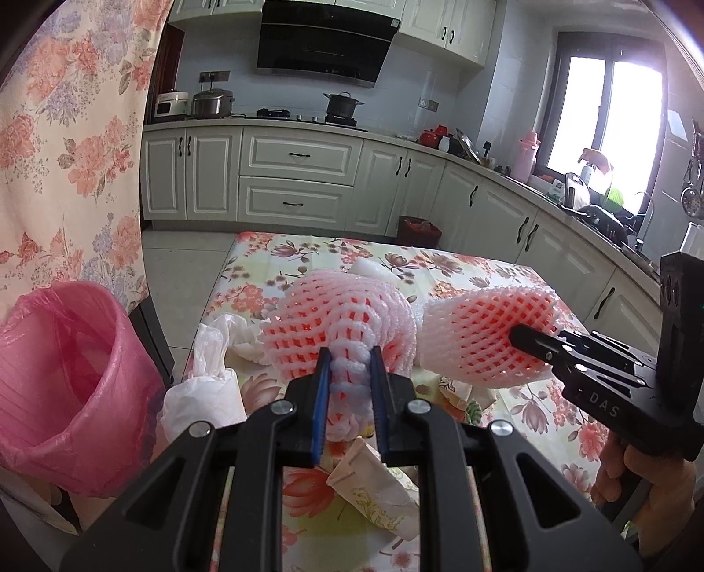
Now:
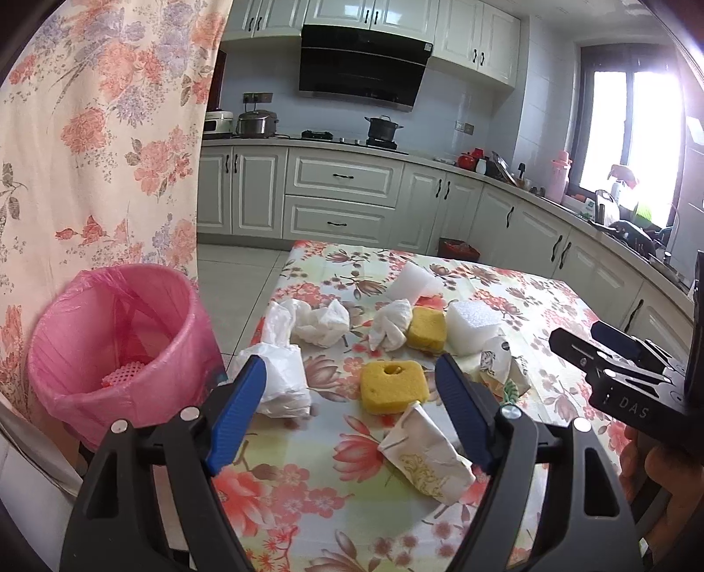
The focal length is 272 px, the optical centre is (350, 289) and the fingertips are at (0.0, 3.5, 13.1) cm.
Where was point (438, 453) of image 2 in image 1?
[390, 495]
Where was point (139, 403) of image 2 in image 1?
[80, 451]
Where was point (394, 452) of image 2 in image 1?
[344, 486]
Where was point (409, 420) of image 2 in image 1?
[356, 462]
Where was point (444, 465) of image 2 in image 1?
[397, 506]
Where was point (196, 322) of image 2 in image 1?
[124, 354]
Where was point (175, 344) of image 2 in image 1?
[103, 387]
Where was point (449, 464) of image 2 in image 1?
[402, 505]
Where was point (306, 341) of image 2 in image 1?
[246, 359]
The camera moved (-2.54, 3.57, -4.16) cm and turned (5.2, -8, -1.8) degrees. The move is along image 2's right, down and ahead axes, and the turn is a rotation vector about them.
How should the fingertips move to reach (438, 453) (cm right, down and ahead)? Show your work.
Match in image 1: (390, 495)
Lens distortion: too large to triangulate
Depth by eye ≈ 17.9 cm
Right of the camera ≈ 7.0 cm
Down from the camera ≈ 13.0 cm
From the fingertips = (right, down, depth) − fingertips = (7.0, 13.0, 17.9) − (0.0, 3.5, 13.1) = (7.0, 9.5, 4.8) cm
Between the fingers? no
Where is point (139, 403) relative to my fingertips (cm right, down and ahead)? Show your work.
Match in image 1: (80, 451)
Lens distortion: too large to triangulate
Depth by eye ≈ 15.6 cm
Right of the camera ≈ -17.1 cm
Down from the camera ≈ 9.2 cm
From the fingertips = (right, down, depth) − fingertips = (-17.1, 9.2, 15.6) − (0.0, 3.5, 13.1) = (-17.1, 5.7, 2.5) cm
Between the fingers? no
